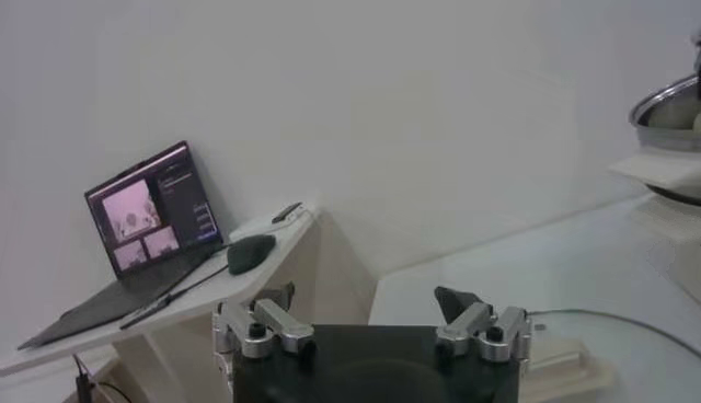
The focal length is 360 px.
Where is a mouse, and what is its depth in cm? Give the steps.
Location: (250, 252)
Opposite edges: (228, 263), (275, 239)
Size in pixels = sqrt((275 - 228)**2 + (263 - 239)**2) = 53 px
Actual size ~ 8.5 cm
Depth = focal length * actual size / size in pixels = 360 * 8.5 / 53 = 57.7 cm
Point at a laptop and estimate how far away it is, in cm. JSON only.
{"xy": [148, 237], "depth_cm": 88.2}
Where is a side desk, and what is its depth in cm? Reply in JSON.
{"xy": [248, 287], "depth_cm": 49.6}
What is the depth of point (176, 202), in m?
0.843
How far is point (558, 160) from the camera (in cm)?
66.3
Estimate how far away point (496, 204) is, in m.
0.712
